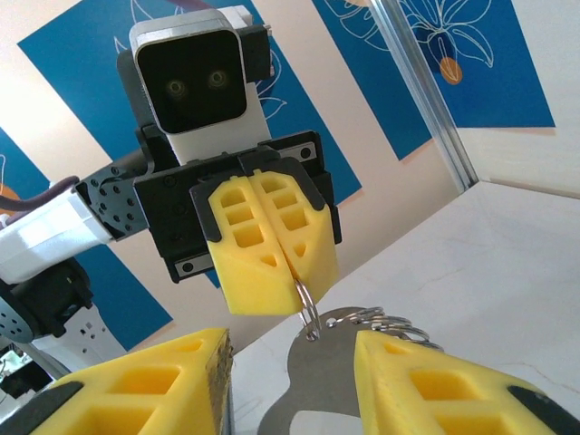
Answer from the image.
Relative to the camera, the spot at (x=452, y=346) sits at a depth of 19.7 inches.
The range from the camera to the spot at (x=185, y=284) is 31.7 inches.
The 3D distance between the spot at (x=29, y=231) and the spot at (x=40, y=379) comes to 46.6 inches.
The direct distance between the spot at (x=451, y=85) and the spot at (x=531, y=242) works out to 14.2 inches.
The z-distance from the camera to the spot at (x=29, y=231) is 13.2 inches.
Seen from the camera, the spot at (x=451, y=85) lies at a depth of 29.2 inches.
Measured point to point, the spot at (x=407, y=190) and the spot at (x=452, y=346) are 17.5 inches apart.
